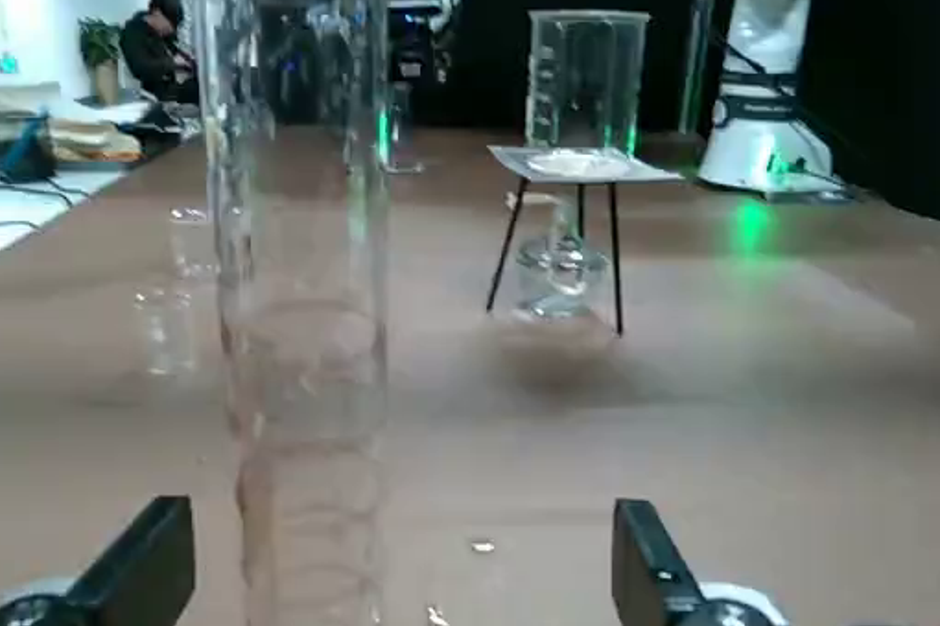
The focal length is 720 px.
### Check the distance from my fingertips to the stand at (581, 164). Give it in cm. Leave out the unit.
44

### The graduated cylinder at (306, 356) is the target. How far do I shift sideways and vertically to align? Give it in cm. Leave out the unit. Use signs: + is right and down.
-2, -4

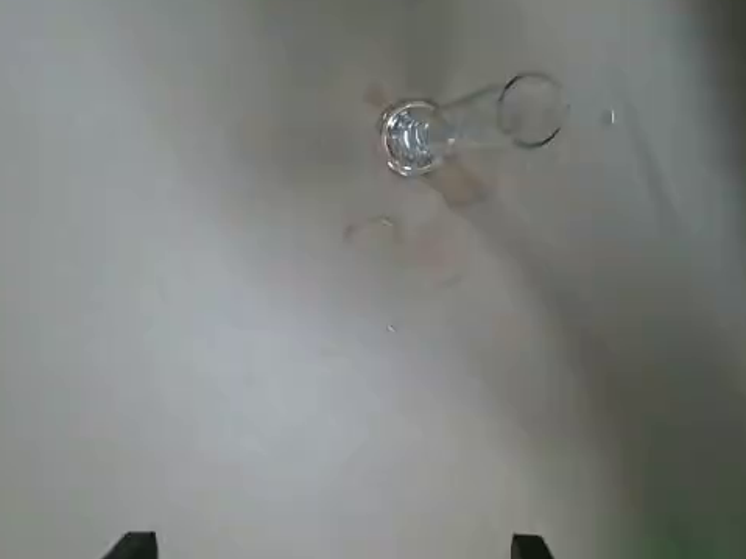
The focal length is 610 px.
### Check the distance from my fingertips to the cylinder at (415, 133). Give it in cm. Leave out the unit.
39

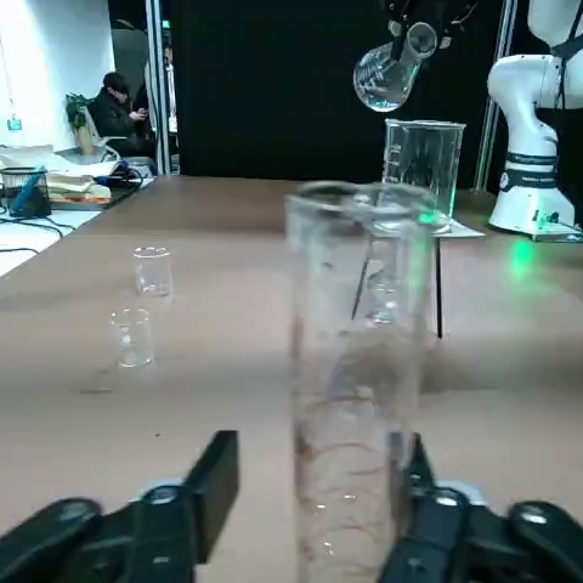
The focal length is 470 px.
### Check the distance from my fingertips to the graduated cylinder at (355, 315). Give it in cm. Leave out the unit.
6

